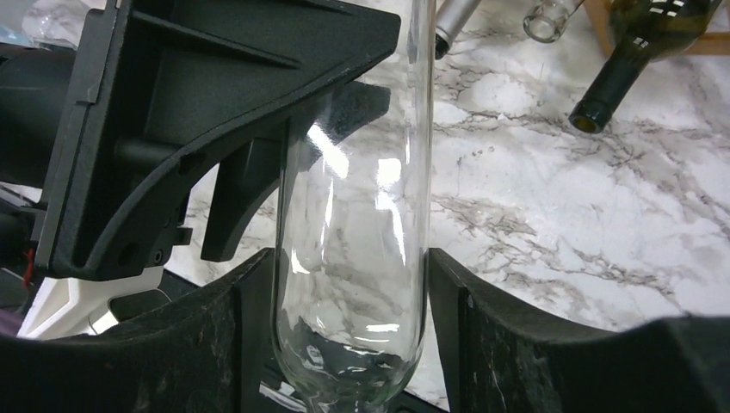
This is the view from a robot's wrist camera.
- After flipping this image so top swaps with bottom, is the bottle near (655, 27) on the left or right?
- Right.
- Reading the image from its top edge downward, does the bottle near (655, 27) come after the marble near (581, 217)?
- No.
